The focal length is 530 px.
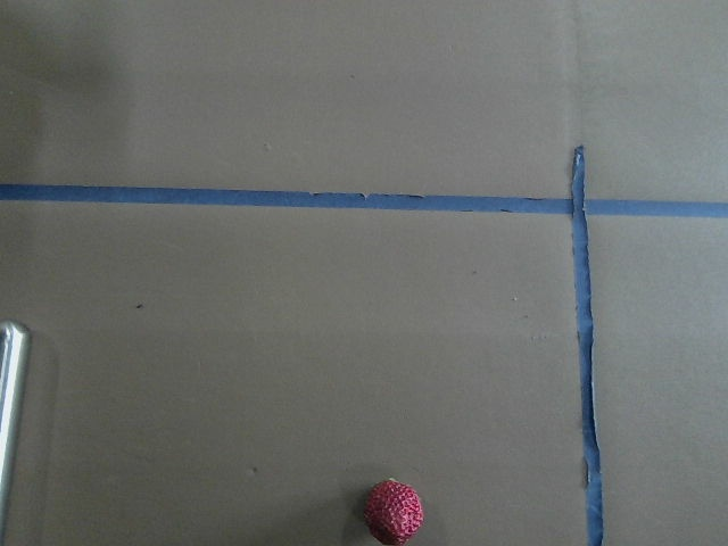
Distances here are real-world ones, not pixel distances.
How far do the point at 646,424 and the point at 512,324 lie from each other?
0.324 ft

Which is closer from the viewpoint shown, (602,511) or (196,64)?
(602,511)

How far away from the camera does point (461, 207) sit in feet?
1.07

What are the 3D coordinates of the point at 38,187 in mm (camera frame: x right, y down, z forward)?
(-194, -53, 313)

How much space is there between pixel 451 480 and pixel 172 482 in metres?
0.16

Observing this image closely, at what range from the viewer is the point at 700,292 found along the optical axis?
328 mm

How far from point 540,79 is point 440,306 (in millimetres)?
163

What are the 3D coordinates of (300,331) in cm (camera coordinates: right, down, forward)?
(-3.7, 3.3, 31.0)

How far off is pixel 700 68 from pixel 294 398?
0.34m

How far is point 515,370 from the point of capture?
0.31 meters

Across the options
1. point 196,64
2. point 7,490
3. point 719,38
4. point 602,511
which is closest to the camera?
point 7,490

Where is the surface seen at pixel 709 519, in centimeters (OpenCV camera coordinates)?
(20.2, 14.3, 30.8)

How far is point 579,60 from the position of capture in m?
0.34

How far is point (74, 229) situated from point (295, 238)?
12.9cm

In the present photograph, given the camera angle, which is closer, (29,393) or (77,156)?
(29,393)

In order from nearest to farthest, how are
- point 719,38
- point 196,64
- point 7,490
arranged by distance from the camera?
point 7,490 < point 196,64 < point 719,38

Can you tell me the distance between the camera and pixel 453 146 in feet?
1.09

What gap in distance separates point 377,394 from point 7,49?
1.013 ft

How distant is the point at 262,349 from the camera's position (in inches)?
12.08

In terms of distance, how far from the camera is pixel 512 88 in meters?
0.34

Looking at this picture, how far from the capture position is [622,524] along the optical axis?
0.999ft

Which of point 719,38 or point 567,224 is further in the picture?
point 719,38

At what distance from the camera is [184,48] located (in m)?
0.33
